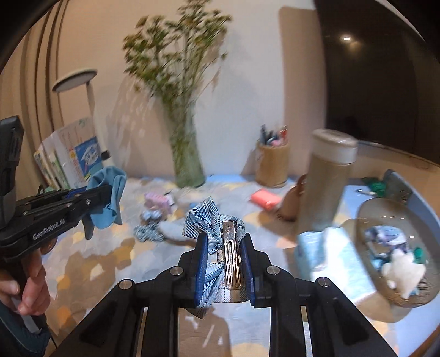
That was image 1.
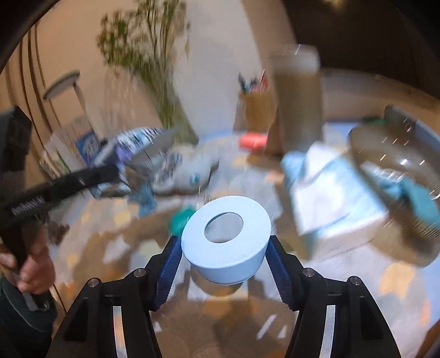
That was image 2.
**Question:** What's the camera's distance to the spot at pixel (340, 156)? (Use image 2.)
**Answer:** Its depth is about 17.1cm.

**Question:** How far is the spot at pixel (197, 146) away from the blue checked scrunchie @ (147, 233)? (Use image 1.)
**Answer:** About 28.2cm.

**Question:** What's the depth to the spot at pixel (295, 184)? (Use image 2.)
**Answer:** 16.9cm or so.

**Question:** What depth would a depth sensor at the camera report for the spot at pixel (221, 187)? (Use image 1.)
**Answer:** About 46.7cm from the camera.

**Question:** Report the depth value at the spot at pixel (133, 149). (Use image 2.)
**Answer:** The camera is 12.5cm from the spot at pixel (133, 149).

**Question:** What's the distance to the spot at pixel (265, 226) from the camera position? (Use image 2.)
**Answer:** Depth: 9.7cm.

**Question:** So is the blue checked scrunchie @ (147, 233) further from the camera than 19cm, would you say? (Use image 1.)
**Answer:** yes

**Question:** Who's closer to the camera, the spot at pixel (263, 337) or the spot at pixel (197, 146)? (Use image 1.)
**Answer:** It's the spot at pixel (263, 337).

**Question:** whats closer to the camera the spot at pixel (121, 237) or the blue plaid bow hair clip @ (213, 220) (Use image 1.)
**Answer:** The blue plaid bow hair clip @ (213, 220) is closer to the camera.

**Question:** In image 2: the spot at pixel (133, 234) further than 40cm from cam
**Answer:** no

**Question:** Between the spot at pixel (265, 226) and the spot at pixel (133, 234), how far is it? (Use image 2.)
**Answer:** Around 26.4cm.

